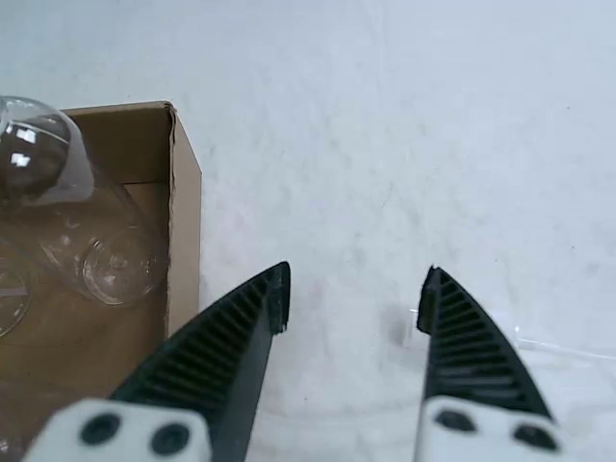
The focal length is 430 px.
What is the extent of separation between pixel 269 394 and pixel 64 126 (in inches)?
4.90

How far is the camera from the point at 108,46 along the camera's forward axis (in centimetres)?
28.4

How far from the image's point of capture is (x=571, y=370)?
18.4cm

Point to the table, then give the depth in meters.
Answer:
(404, 144), 0.242 meters

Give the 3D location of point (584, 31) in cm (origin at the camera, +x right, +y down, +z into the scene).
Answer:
(17.5, -13.2, 28.6)

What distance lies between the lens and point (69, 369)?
191 mm

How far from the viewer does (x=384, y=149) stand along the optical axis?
0.24 metres

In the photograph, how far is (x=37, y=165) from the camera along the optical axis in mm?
124

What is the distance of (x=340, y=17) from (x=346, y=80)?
59mm

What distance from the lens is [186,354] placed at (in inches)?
3.60

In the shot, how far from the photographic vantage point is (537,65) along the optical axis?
0.27 meters

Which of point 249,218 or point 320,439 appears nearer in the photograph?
point 320,439

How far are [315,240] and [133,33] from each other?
0.20 meters

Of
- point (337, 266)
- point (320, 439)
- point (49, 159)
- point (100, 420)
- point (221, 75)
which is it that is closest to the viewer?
point (100, 420)

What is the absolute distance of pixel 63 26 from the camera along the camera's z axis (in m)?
0.29

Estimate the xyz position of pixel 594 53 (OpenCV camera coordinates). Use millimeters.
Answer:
(175, -113, 276)

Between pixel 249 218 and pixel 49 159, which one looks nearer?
pixel 49 159

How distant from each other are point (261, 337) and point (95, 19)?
0.945ft
